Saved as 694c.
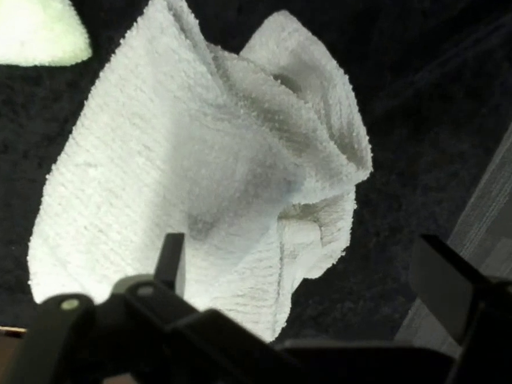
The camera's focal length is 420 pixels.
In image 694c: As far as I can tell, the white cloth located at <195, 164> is 17.5 centimeters from the camera.
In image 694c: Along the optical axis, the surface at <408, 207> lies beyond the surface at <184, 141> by 10.4 centimeters.
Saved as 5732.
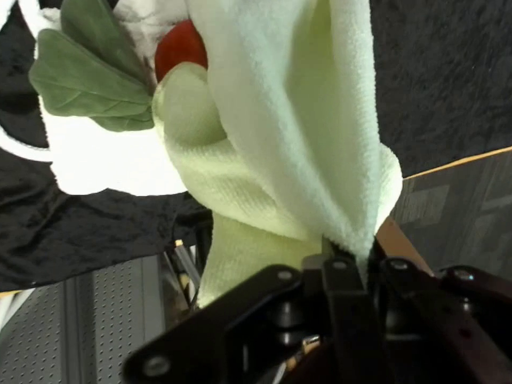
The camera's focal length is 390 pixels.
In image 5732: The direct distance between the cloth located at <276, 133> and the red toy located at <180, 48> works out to 19.2 centimeters.
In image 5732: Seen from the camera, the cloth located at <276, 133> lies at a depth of 15.6 centimeters.
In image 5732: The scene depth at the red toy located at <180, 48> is 31.3 centimeters.
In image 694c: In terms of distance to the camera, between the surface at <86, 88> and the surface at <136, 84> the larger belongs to the surface at <86, 88>.
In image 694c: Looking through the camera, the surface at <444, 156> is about 26.3 centimeters away.
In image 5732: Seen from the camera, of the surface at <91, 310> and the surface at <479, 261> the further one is the surface at <479, 261>.
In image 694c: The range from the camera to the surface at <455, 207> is 28.2 centimeters.
